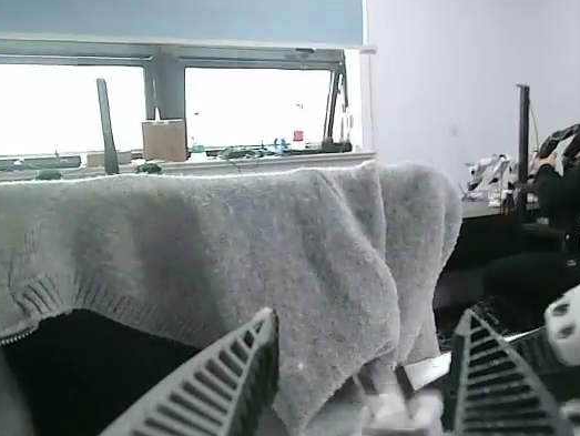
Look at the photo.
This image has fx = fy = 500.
point [123, 317] depth from viewpoint ... 0.46 m
viewer distance to point [538, 39] ... 2.90 m
point [278, 156] depth from viewpoint ... 2.57 m
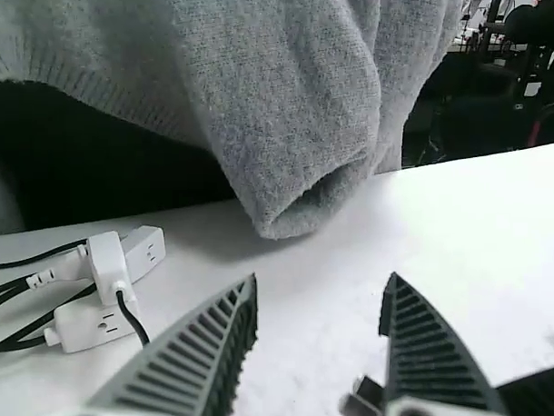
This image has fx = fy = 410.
point [351, 158] depth from viewpoint ... 0.34 m
viewer distance to point [550, 221] ... 0.42 m
point [359, 362] depth from viewpoint ... 0.26 m
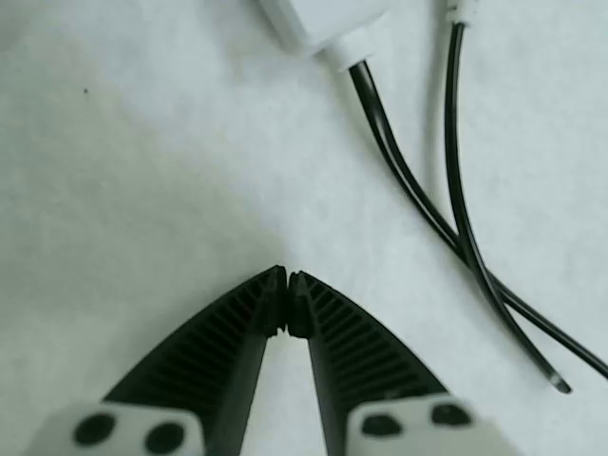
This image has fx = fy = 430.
point [26, 348] depth from viewpoint ... 0.13 m
viewer distance to point [223, 218] ... 0.13 m
point [348, 28] depth from viewpoint ... 0.11 m
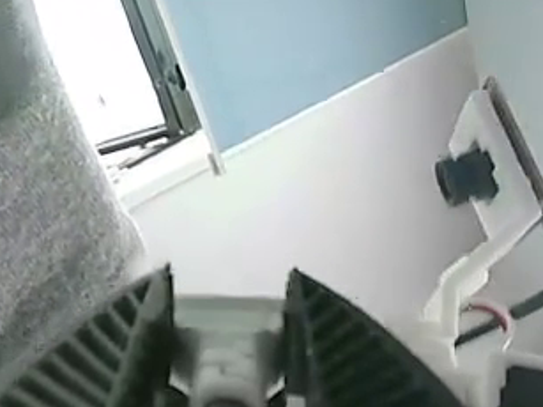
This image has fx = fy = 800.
point [480, 15] depth from viewpoint ... 2.63 m
viewer distance to point [16, 220] ... 0.40 m
point [259, 30] depth from viewpoint ... 2.55 m
